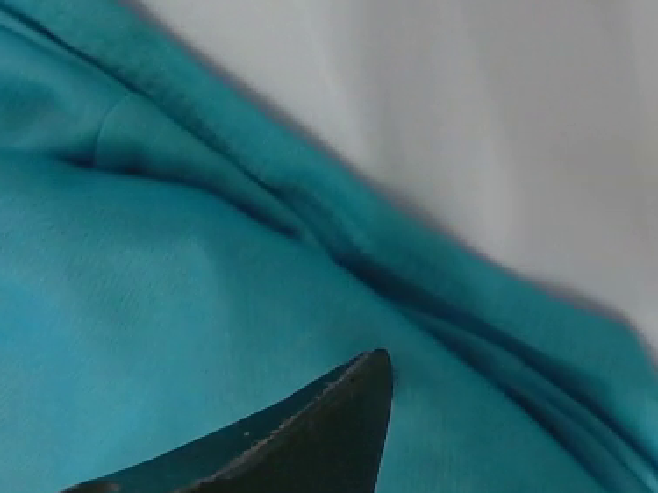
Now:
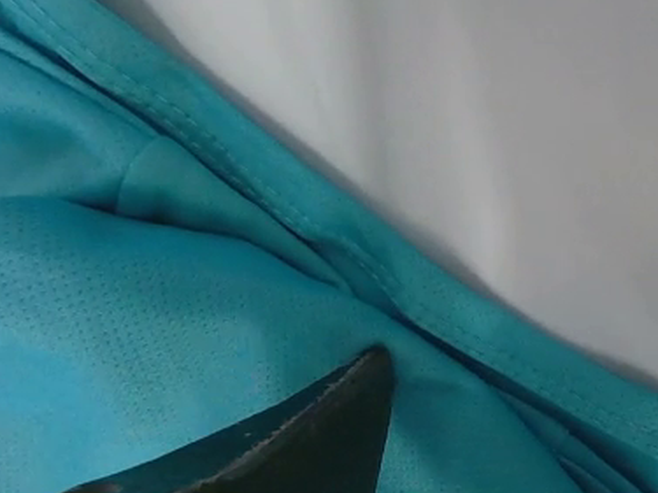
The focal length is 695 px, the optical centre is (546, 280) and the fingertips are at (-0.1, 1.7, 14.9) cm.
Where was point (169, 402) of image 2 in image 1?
[143, 341]
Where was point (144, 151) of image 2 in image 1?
[117, 108]
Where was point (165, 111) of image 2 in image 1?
[136, 71]
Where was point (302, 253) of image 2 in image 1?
[266, 201]
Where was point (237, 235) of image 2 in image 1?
[203, 185]
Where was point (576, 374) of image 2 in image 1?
[531, 309]
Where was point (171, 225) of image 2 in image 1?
[143, 176]
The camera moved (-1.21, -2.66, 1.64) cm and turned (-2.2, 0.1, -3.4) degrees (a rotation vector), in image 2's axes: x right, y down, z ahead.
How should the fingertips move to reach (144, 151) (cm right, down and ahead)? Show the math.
In image 1: (117, 108)
Lens distortion: small
Without the rotation = (117, 108) rotated by (2.2, -0.1, 3.4) degrees = (122, 54)
Shift in y = 54 − 151 = -97 px
Pixels from centre = 54 − 280 = -226 px
Depth = (focal length × move down − pixels from centre × move ahead) ÷ shift = (695 × (-2.66) − (-226) × 1.64) ÷ (-97) = (-1848.7 − (-370.64)) ÷ (-97) = -1478.06 ÷ (-97) = 15.2 cm
Right of the camera = (x − centre x) × depth ÷ focal length = (144 − 546) × 15.2 ÷ 695 = -8.8 cm
Down from the camera = (y − centre y) × depth ÷ focal length = (151 − 280) × 15.2 ÷ 695 = -2.8 cm
From the fingertips = (right, down, depth) − fingertips = (-8.8, -2.8, 15.2) − (-0.1, 1.7, 14.9) = (-8.7, -4.5, 0.3) cm
Between the fingers? no
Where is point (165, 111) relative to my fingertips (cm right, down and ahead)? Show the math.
In image 1: (136, 71)
Lens distortion: small
Without the rotation = (136, 71) rotated by (2.2, -0.1, 3.4) degrees = (143, 17)
Shift in y = 17 − 111 = -94 px
Pixels from centre = 17 − 280 = -263 px
Depth = (focal length × move down − pixels from centre × move ahead) ÷ shift = (695 × (-2.66) − (-263) × 1.64) ÷ (-94) = (-1848.7 − (-431.32)) ÷ (-94) = -1417.38 ÷ (-94) = 15.1 cm
Right of the camera = (x − centre x) × depth ÷ focal length = (165 − 546) × 15.1 ÷ 695 = -8.3 cm
Down from the camera = (y − centre y) × depth ÷ focal length = (111 − 280) × 15.1 ÷ 695 = -3.7 cm
From the fingertips = (right, down, depth) − fingertips = (-8.3, -3.7, 15.1) − (-0.1, 1.7, 14.9) = (-8.2, -5.4, 0.2) cm
Between the fingers? no
